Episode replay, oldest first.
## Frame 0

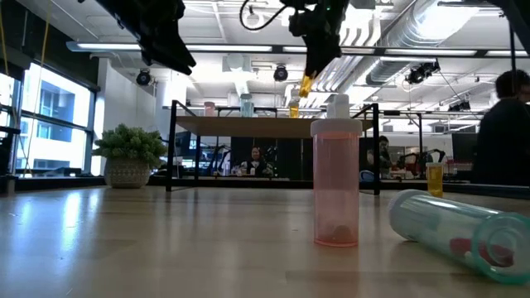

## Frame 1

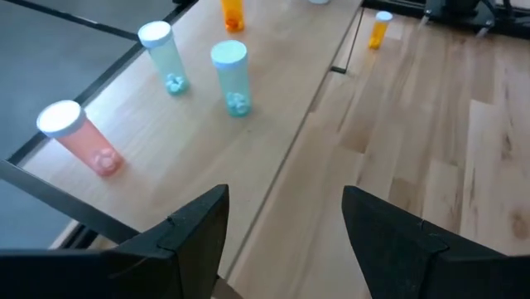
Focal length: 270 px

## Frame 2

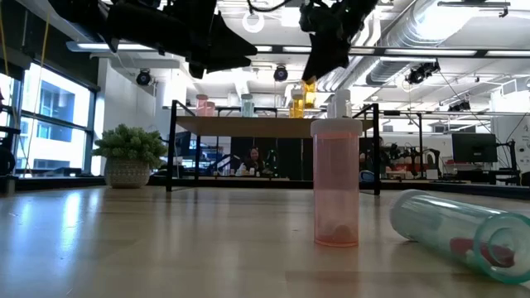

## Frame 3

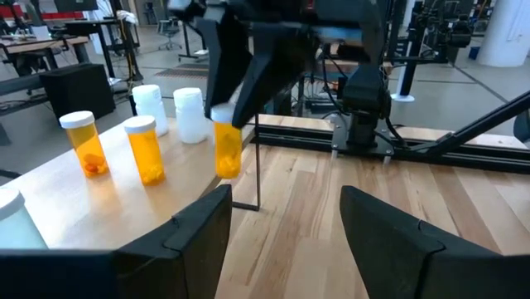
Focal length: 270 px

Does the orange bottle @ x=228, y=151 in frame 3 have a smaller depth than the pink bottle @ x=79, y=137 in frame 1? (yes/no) No.
